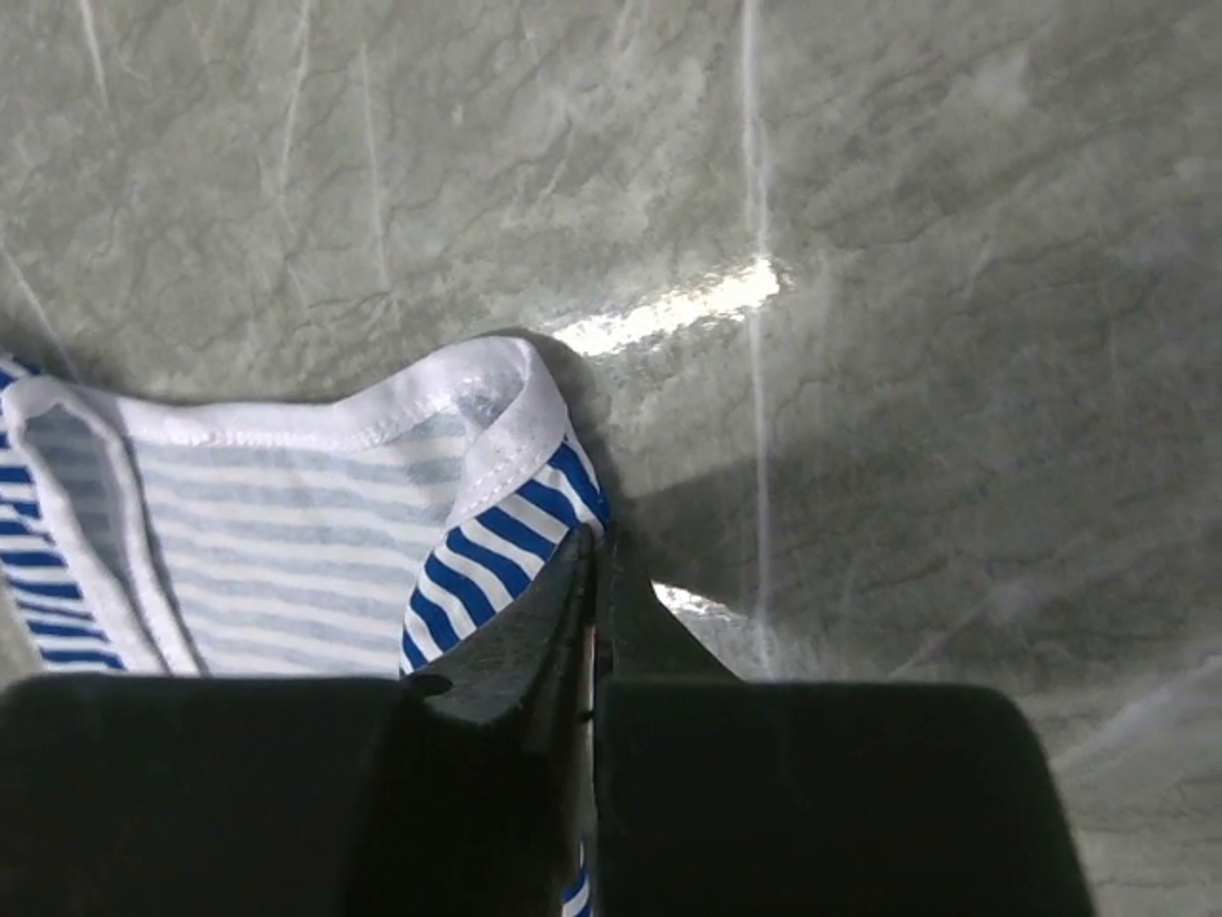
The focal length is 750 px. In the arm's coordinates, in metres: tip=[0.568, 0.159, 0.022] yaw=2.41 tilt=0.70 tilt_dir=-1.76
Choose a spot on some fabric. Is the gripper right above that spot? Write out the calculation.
Fabric: pixel (346, 535)
Where the gripper would land: (605, 542)
Error right in the picture ~ -0.069 m
Error up in the picture ~ -0.010 m
Picture right, in the arm's axes = (cos(yaw), sin(yaw)) = (cos(2.41), sin(2.41)) = (-0.744, 0.668)
Picture up, in the arm's axes = (-sin(yaw), cos(yaw)) = (-0.668, -0.744)
Move = error right * picture right + error up * picture up = -0.069 * (-0.744, 0.668) + (-0.010) * (-0.668, -0.744) = (0.058, -0.039) m
Goal = tip + move = (0.568, 0.159) + (0.058, -0.039) = (0.626, 0.120) m
Length of the move = sqrt(0.058**2 + (-0.039)**2) = 0.070 m
Lined up (within 0.02 m)? 0.070 >= 0.02, so no
